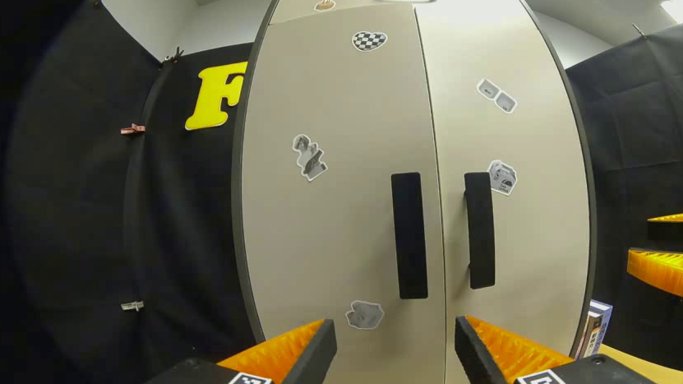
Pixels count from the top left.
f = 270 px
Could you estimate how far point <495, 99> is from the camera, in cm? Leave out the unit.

26.6

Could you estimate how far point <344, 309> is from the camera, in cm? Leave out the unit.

27.6

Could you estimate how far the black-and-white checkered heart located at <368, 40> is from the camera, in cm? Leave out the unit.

30.5

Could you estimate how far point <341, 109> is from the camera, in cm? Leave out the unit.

29.8

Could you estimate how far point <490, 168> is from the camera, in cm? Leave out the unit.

25.9

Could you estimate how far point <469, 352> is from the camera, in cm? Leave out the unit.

9.7

